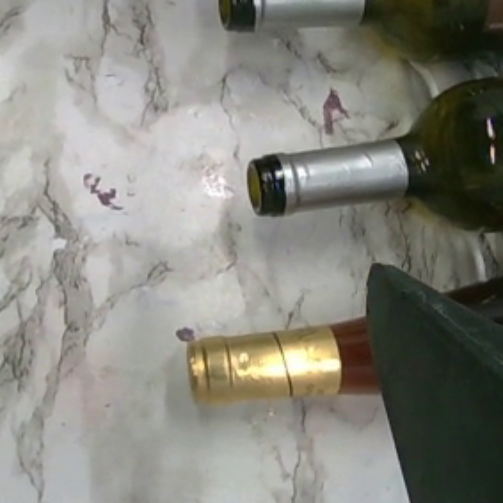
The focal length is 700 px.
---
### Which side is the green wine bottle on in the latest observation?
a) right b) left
a) right

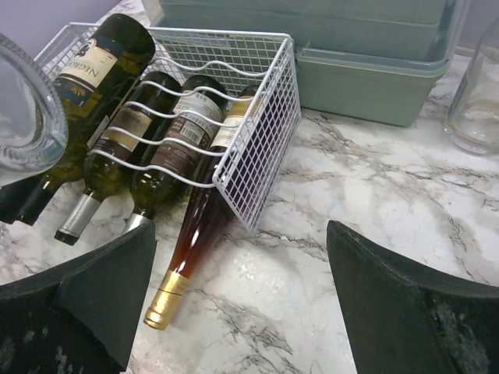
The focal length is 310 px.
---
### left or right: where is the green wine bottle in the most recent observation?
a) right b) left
b) left

